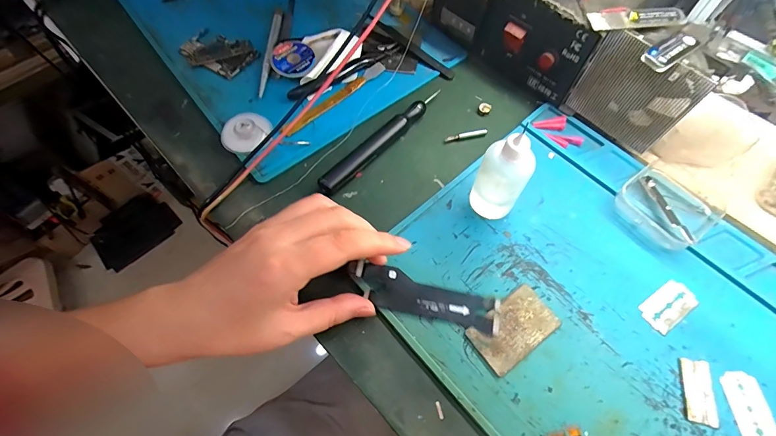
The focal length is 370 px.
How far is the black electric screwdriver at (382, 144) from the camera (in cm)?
32.8
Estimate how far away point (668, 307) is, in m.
0.263
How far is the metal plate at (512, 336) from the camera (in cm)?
25.9
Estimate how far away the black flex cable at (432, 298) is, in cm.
26.6
